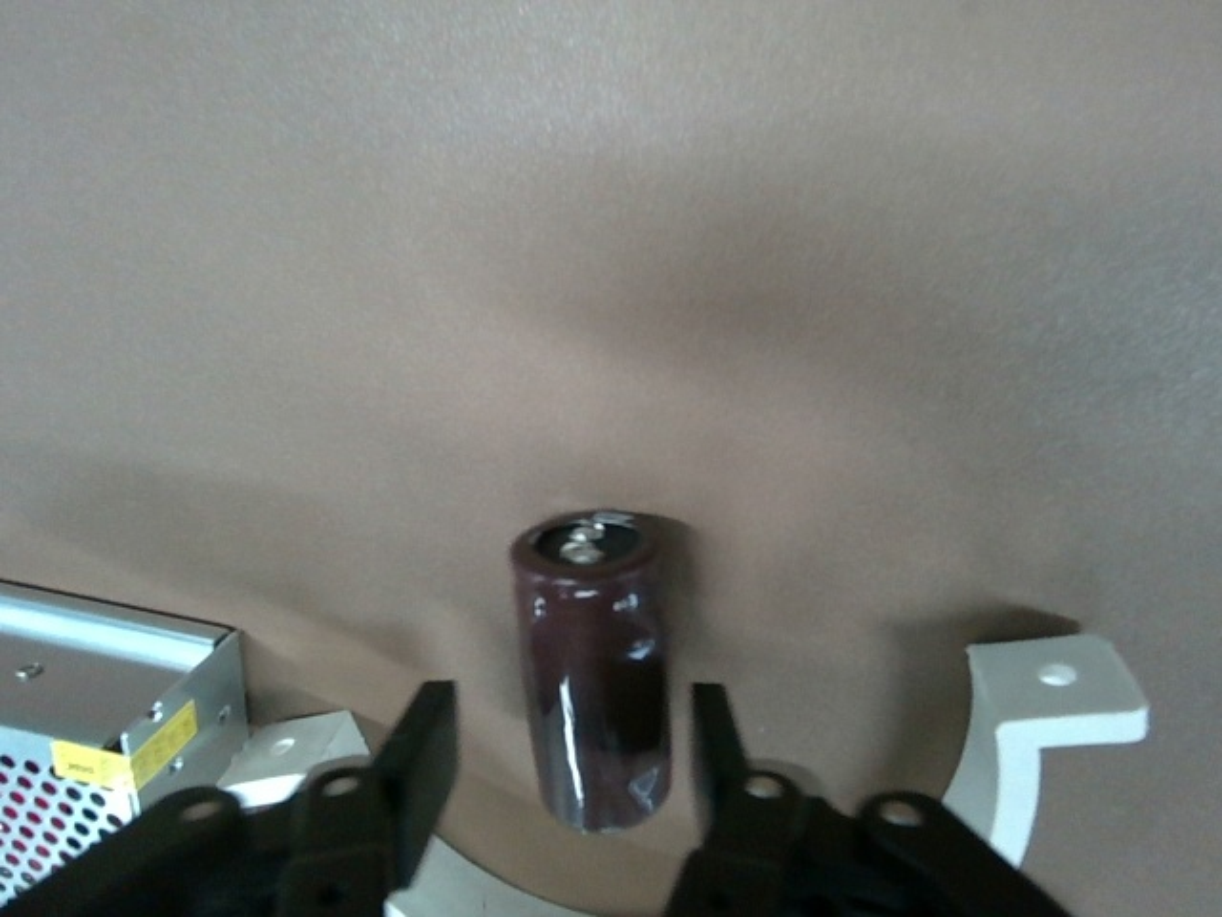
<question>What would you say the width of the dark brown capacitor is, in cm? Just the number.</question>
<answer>2.9</answer>
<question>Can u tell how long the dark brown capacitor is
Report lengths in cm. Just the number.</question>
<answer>6.4</answer>
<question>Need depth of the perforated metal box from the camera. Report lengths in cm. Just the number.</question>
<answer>16.7</answer>
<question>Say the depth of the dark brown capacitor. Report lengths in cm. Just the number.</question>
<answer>13.7</answer>
